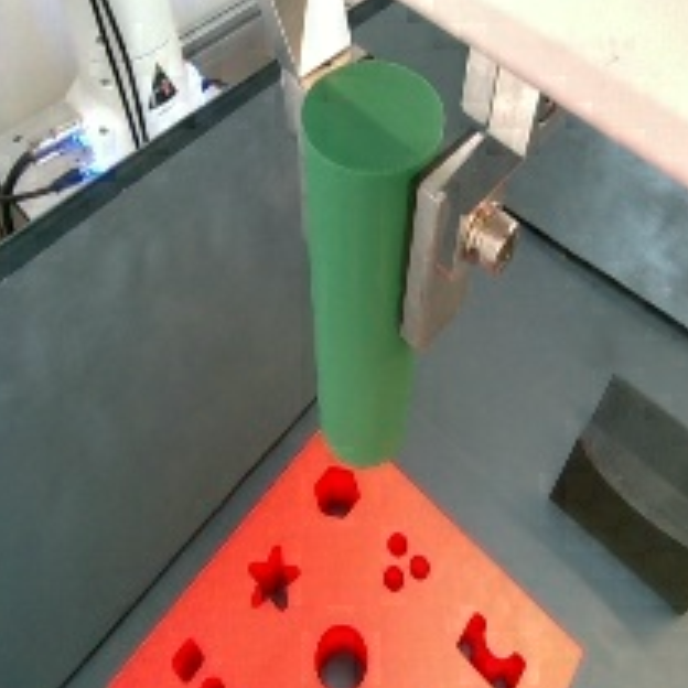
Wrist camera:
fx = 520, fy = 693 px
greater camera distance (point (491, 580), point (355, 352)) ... point (491, 580)
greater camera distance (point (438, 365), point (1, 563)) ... point (438, 365)
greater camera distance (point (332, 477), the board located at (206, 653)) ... point (332, 477)
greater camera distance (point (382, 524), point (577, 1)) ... point (382, 524)
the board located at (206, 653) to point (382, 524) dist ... 6 inches
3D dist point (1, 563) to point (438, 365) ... 15 inches
